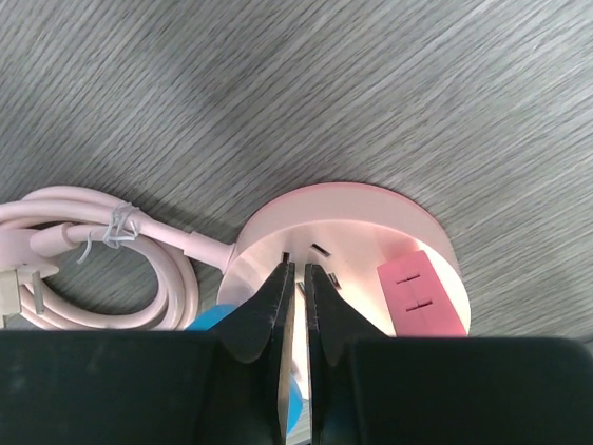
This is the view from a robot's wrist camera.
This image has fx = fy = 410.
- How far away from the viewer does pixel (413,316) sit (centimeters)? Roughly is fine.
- About 11 centimeters
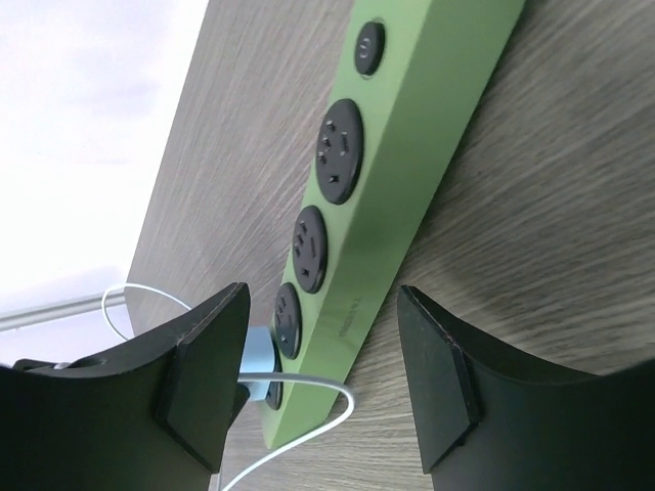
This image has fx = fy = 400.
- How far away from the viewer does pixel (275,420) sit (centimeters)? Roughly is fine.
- About 21 centimeters
